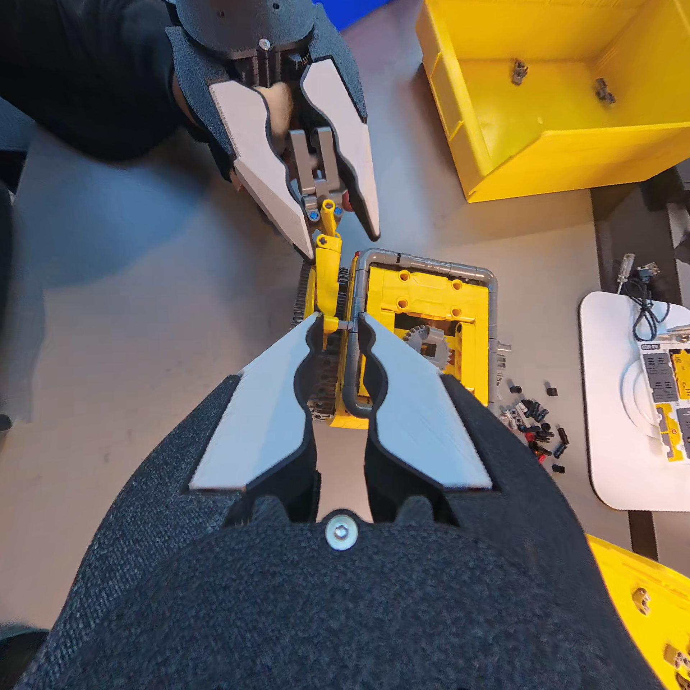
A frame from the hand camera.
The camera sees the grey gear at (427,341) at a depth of 15.7 cm.
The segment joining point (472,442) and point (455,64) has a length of 37.1 cm.
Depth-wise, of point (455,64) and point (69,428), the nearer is point (69,428).
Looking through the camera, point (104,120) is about 24.4 cm away.
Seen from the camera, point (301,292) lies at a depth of 19.6 cm.
